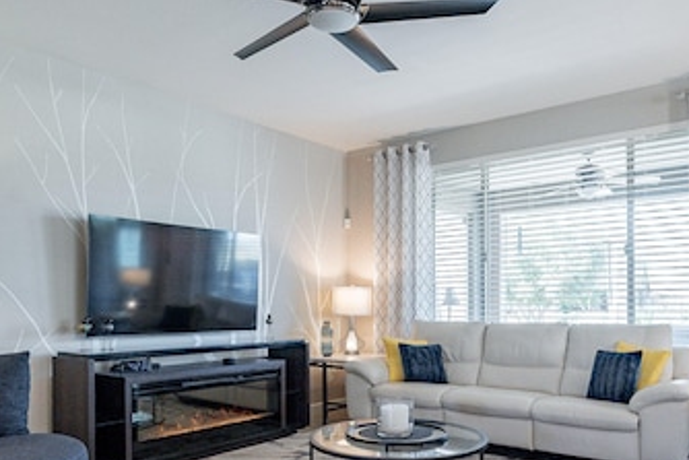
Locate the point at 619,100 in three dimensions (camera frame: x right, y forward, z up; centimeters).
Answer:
(205, 453, 94)

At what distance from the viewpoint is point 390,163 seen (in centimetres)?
566

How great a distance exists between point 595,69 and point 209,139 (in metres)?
2.84

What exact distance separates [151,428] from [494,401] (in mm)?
2261

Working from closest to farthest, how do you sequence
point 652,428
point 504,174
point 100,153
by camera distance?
1. point 652,428
2. point 100,153
3. point 504,174

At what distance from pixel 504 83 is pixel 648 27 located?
1.05 meters

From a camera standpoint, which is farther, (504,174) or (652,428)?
(504,174)

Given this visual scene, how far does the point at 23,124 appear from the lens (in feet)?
12.3

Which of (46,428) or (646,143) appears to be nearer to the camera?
(46,428)

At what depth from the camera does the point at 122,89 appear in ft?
14.1

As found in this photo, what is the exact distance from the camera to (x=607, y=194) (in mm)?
4561

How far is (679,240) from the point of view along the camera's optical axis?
4.21 m

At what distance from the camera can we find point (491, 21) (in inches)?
134

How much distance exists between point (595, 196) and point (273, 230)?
2.64 m

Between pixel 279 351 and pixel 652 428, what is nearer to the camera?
pixel 652 428

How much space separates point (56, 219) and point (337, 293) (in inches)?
95.1

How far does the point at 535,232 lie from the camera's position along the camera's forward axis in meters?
4.91

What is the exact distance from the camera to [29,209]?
372 cm

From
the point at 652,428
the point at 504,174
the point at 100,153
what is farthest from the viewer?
the point at 504,174

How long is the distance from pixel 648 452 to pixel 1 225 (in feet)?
13.3

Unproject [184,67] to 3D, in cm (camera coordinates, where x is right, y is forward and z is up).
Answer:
(-102, 405, 102)

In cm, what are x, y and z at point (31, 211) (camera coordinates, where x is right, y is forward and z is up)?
(-189, 373, 9)

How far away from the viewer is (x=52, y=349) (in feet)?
12.2
